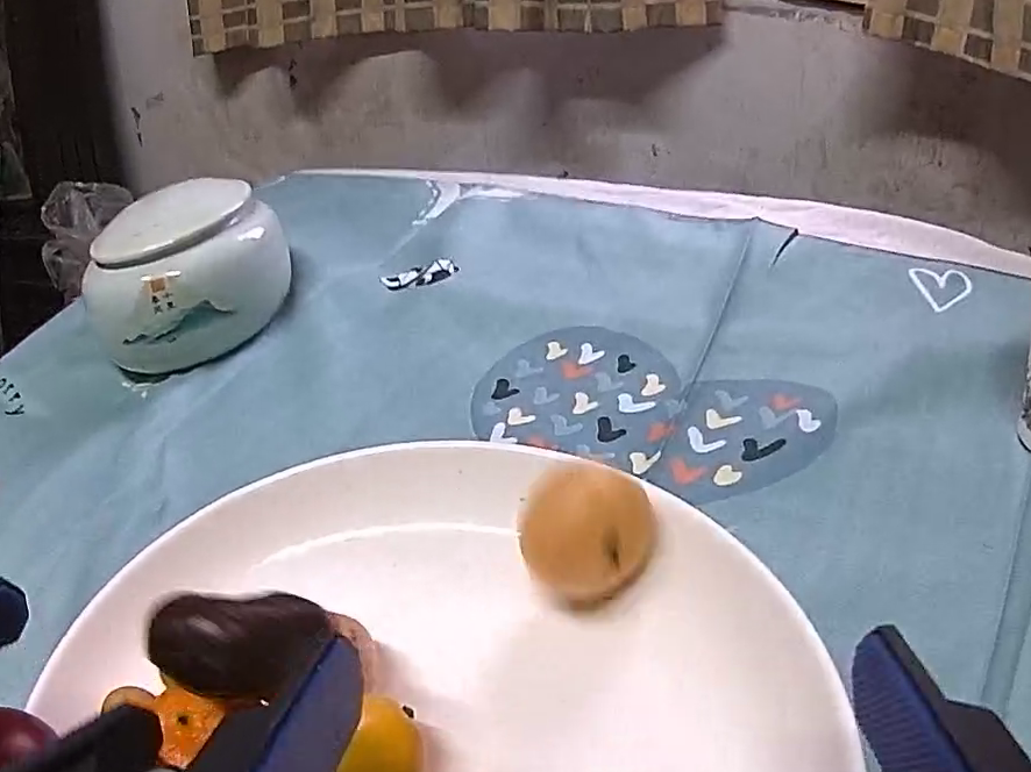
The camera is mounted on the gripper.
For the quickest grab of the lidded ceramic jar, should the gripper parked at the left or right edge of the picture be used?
left
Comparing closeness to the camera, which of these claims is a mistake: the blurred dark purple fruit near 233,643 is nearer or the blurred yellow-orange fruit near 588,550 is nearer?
the blurred yellow-orange fruit is nearer
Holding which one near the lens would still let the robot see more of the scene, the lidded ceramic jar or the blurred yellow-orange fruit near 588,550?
the blurred yellow-orange fruit
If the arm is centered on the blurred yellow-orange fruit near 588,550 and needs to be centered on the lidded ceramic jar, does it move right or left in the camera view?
left
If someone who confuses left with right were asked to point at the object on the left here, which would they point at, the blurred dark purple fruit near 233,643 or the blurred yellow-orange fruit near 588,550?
the blurred yellow-orange fruit
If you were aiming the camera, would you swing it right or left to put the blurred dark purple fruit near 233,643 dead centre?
left
